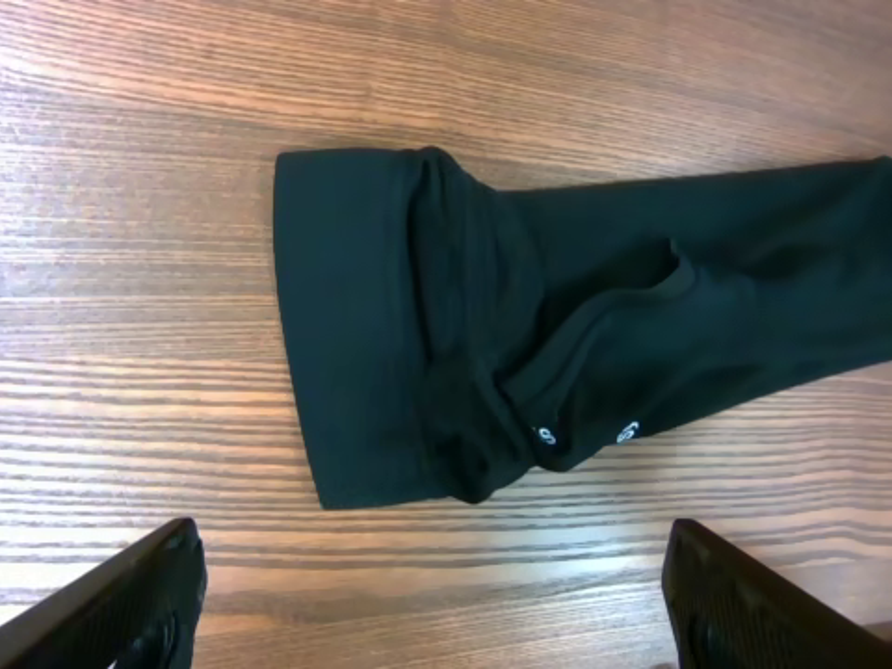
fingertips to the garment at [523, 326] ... 24.9 cm
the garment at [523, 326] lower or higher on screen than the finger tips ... higher
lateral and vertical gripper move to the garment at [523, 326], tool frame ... 4.7 cm to the right, 7.1 cm down
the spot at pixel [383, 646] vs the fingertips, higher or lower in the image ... lower
